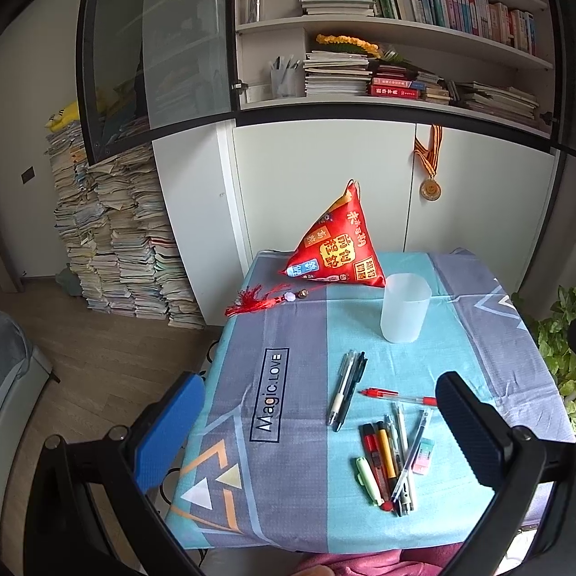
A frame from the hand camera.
- est. length of the frosted plastic cup @ [408, 304] (millimetres): 115
- distance from camera to the red pen @ [368, 430] (millimetres): 326
- lens-to-black pen @ [356, 378] distance (millimetres): 393
- measured depth of the frosted plastic cup @ [408, 304] (millimetres): 388
